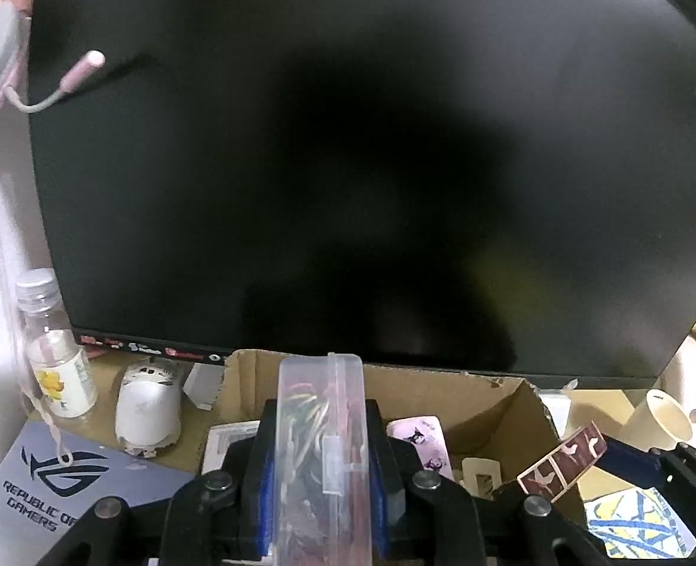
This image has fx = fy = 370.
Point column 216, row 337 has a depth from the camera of 0.238 m.
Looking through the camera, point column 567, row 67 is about 0.151 m away.
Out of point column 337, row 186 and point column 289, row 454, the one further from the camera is point column 337, row 186.
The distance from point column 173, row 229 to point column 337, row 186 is 0.097 m.
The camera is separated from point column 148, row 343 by 0.236 m.
